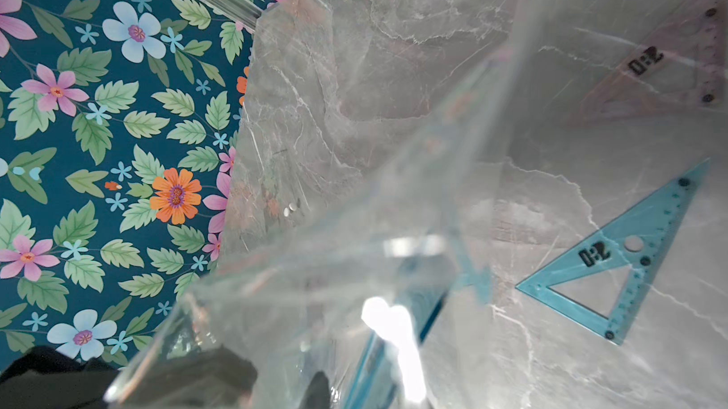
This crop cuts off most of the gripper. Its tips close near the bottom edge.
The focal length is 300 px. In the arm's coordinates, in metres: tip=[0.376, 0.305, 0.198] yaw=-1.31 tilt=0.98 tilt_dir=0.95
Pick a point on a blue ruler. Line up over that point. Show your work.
Blue ruler: pixel (650, 221)
Where the gripper would land: (525, 332)
Gap right in the image ≈ 0.078 m
Gap up in the image ≈ 0.069 m
Image right, in the arm's axes = (cos(yaw), sin(yaw)) = (cos(-1.31), sin(-1.31)) = (0.258, -0.966)
Image up, in the arm's axes = (-sin(yaw), cos(yaw)) = (0.966, 0.258)
Move = gap right × image right + gap up × image up = 0.078 × (0.258, -0.966) + 0.069 × (0.966, 0.258) = (0.087, -0.058) m
Target = tip + move = (0.376, 0.305) + (0.087, -0.058) = (0.463, 0.247) m
Distance to move = √(0.087² + (-0.058)²) = 0.105 m
Lined up before moving (within 0.02 m)? 0.105 ≥ 0.02, so no
